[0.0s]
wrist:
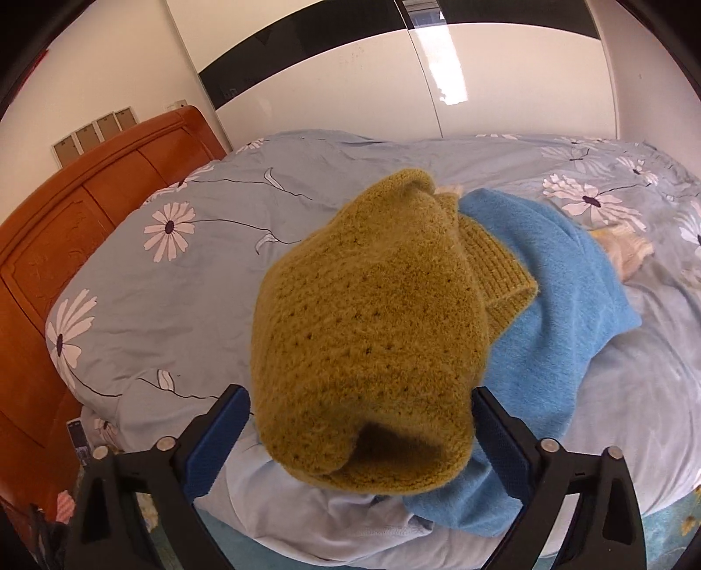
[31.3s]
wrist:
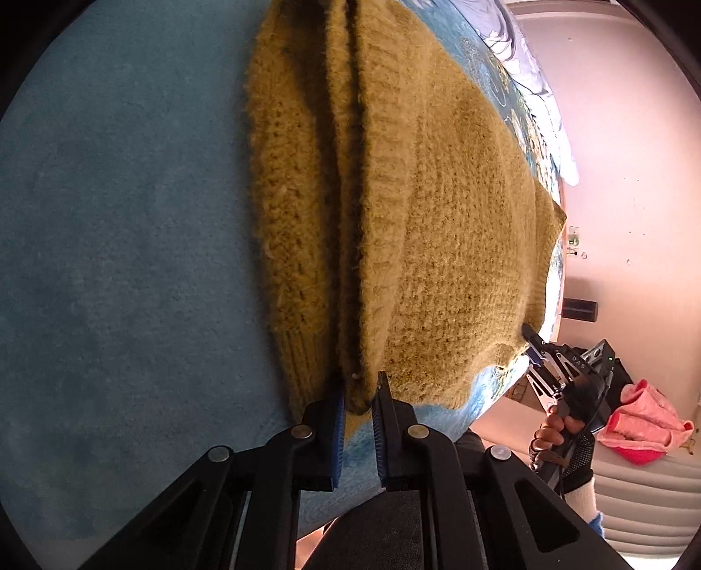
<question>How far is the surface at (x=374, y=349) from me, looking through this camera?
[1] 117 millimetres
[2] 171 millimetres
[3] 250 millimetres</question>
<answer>[1]</answer>
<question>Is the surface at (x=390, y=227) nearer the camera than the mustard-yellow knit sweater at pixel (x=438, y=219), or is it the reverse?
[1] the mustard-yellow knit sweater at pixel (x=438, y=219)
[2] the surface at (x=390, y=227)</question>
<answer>[2]</answer>
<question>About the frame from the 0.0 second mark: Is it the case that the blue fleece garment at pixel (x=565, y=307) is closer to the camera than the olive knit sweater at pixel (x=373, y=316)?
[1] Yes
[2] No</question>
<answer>[2]</answer>
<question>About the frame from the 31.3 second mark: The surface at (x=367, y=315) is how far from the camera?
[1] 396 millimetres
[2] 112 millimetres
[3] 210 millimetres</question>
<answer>[2]</answer>
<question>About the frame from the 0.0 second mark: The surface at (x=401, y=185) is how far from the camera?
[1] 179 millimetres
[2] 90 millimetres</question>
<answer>[1]</answer>
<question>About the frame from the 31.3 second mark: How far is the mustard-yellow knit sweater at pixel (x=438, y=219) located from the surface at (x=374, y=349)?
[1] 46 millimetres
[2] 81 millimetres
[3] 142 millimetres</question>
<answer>[2]</answer>
